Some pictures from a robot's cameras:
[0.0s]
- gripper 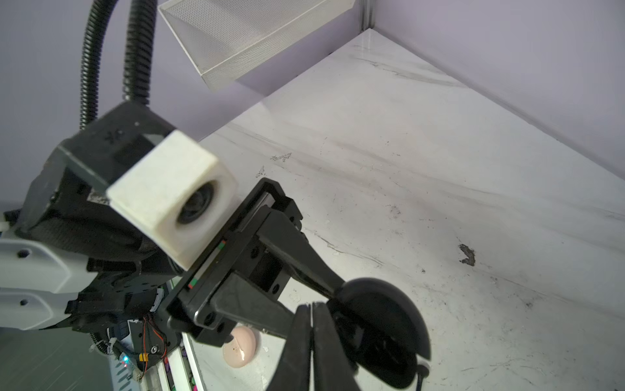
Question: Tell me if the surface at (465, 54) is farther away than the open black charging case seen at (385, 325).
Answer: Yes.

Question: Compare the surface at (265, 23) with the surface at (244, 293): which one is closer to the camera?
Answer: The surface at (244, 293).

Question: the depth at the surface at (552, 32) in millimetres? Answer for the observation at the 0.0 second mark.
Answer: 350 millimetres.

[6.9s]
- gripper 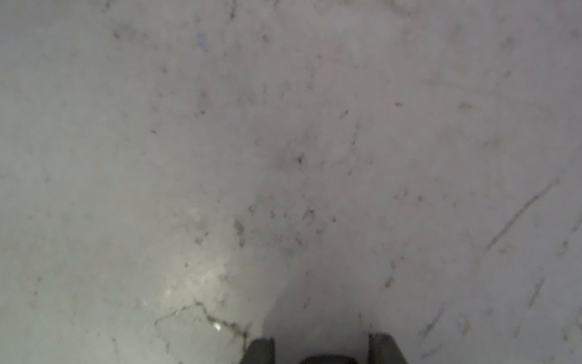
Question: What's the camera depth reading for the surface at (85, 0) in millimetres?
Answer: 86 millimetres.

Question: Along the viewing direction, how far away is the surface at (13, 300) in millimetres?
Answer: 107 millimetres.

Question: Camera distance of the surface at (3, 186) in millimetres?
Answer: 99 millimetres.

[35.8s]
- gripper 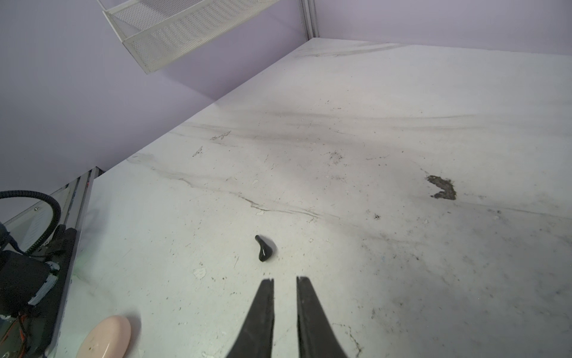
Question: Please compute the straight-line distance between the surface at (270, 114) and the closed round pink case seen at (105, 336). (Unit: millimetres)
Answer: 372 millimetres.

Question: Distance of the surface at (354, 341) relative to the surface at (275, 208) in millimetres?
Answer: 146 millimetres.

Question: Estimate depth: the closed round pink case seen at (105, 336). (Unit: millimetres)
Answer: 199 millimetres.

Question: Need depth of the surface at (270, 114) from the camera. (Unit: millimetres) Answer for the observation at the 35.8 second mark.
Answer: 412 millimetres.

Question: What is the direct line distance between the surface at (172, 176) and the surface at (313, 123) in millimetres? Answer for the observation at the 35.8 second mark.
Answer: 278 millimetres.

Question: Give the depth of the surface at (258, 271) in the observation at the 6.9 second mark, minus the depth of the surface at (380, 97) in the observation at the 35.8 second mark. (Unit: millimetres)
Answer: -236 millimetres.

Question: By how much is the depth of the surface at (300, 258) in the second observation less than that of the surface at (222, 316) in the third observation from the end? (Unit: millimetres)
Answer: 30 millimetres.

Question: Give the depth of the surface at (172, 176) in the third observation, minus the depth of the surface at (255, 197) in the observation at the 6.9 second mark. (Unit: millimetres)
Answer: 287 millimetres.

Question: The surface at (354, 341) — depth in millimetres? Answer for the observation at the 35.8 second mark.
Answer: 155 millimetres.

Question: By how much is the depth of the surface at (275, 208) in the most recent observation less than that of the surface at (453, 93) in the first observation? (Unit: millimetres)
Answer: 220 millimetres.

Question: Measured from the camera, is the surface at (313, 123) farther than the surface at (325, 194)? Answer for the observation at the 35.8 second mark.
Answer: Yes.

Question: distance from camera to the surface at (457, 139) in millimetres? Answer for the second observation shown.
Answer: 84 millimetres.

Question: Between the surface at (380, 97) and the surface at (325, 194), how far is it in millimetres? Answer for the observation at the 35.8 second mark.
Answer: 201 millimetres.

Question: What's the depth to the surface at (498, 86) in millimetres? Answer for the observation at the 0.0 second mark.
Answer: 456 millimetres.

